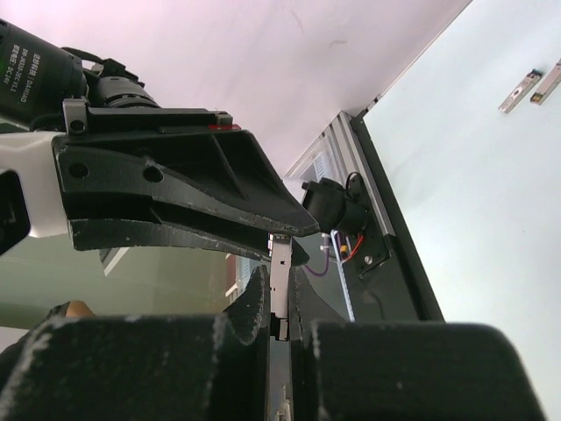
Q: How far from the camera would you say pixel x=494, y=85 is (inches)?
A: 19.9
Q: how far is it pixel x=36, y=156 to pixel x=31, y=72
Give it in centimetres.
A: 7.8
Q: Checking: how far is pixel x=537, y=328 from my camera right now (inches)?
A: 14.2
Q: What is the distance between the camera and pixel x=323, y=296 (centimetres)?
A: 67.4
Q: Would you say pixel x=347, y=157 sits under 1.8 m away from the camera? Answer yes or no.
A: Yes
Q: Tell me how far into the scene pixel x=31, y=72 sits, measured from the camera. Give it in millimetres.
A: 207
